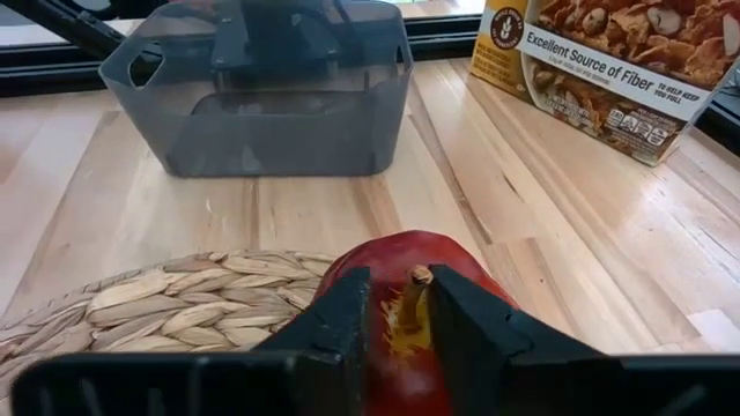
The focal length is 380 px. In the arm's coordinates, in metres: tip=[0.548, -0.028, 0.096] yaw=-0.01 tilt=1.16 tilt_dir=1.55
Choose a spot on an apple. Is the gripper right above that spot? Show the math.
Apple: at (398, 288)
Spot straight below the gripper: (404, 275)
Gap right in the picture ≈ -0.002 m
Gap up in the picture ≈ -0.004 m
Picture right, in the arm's axes = (cos(yaw), sin(yaw)) = (cos(-0.01), sin(-0.01)) = (1.000, -0.010)
Picture up, in the arm's axes = (-sin(yaw), cos(yaw)) = (0.010, 1.000)
Move = gap right × picture right + gap up × picture up = -0.002 × (1.000, -0.010) + (-0.004) × (0.010, 1.000) = (-0.002, -0.004) m
Goal = tip + move = (0.548, -0.028) + (-0.002, -0.004) = (0.546, -0.032) m
Length of the move = √((-0.002)² + (-0.004)²) = 0.004 m
Lined up (within 0.02 m)? 0.004 < 0.02, so yes
